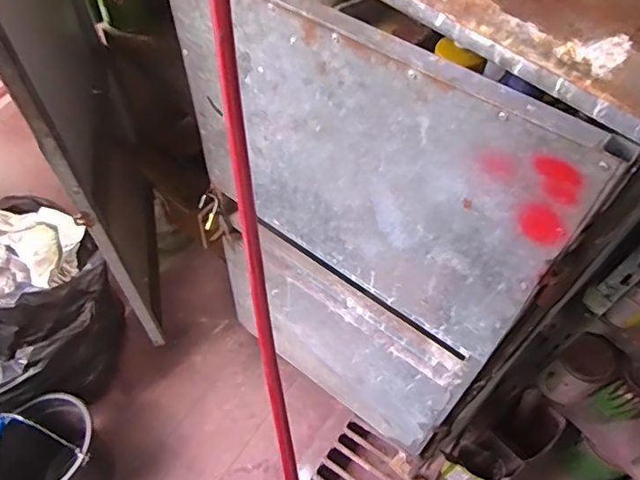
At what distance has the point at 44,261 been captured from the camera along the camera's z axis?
1.344 m

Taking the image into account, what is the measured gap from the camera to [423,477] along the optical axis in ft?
4.737

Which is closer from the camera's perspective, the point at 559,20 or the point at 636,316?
the point at 559,20

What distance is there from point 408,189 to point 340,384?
0.725 metres

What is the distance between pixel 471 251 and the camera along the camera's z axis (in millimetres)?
626

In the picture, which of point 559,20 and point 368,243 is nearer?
point 559,20

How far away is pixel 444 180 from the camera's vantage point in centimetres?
57.7

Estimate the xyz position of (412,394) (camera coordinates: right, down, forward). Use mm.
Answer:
(169, 285, 994)

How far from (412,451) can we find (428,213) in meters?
0.760

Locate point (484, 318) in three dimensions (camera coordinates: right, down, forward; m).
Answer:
(0.210, 0.101, 0.696)

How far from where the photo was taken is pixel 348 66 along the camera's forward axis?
551 millimetres

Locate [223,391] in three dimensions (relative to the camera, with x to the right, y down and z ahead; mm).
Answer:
(-291, 456, 1595)

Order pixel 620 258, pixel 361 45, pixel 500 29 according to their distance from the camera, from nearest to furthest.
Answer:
pixel 500 29
pixel 361 45
pixel 620 258

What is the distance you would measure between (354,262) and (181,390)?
105.4cm

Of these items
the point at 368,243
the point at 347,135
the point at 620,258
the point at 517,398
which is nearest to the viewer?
the point at 347,135

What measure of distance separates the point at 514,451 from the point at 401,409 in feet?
1.631

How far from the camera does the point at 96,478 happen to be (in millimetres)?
1508

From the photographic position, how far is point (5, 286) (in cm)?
133.1

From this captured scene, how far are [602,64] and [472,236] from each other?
22.1cm

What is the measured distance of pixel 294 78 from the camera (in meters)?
0.621

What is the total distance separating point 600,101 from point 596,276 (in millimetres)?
536

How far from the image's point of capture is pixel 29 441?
149.0 centimetres

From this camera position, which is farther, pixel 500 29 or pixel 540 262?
pixel 540 262
